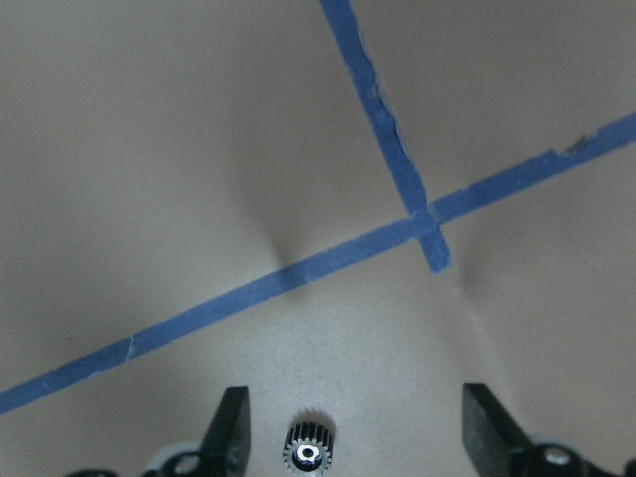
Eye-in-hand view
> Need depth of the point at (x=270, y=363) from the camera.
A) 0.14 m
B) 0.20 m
B
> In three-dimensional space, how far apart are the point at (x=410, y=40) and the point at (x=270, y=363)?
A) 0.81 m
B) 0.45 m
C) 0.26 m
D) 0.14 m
D
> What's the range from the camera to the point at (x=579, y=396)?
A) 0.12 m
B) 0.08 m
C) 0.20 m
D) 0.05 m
C
